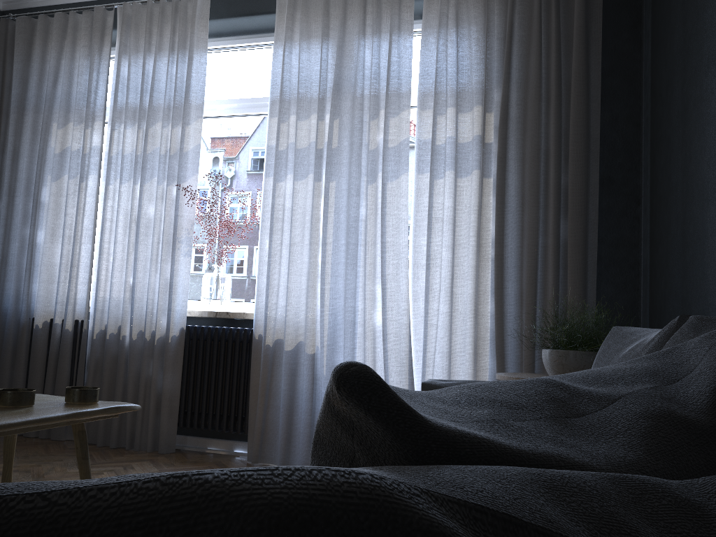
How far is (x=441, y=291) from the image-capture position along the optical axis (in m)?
3.26

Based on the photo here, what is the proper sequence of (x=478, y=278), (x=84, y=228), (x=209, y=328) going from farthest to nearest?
(x=84, y=228) > (x=209, y=328) > (x=478, y=278)

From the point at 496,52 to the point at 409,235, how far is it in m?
1.12

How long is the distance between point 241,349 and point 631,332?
2412 millimetres

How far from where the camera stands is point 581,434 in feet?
1.57

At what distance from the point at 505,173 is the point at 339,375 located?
2.98 m

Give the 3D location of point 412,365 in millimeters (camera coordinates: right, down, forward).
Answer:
(283, 454, 3235)

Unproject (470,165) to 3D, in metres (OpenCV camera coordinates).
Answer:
(0.59, -0.59, 3.26)

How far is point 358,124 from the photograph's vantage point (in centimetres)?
342

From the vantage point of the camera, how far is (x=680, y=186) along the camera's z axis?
2388 mm

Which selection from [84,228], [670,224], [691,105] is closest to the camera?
[691,105]

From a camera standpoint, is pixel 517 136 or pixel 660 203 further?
pixel 517 136

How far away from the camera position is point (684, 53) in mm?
2374

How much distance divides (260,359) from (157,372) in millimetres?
639

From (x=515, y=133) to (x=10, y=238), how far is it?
326cm

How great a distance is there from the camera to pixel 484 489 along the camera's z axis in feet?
0.95

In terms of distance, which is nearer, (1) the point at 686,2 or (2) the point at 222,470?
(2) the point at 222,470

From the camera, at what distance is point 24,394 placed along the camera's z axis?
50.3 inches

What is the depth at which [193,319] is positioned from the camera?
382cm

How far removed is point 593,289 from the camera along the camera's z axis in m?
3.07

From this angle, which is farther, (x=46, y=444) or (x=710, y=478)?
(x=46, y=444)

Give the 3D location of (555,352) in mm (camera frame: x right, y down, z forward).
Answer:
(725, 270, 2274)

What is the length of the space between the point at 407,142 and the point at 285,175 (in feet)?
2.36
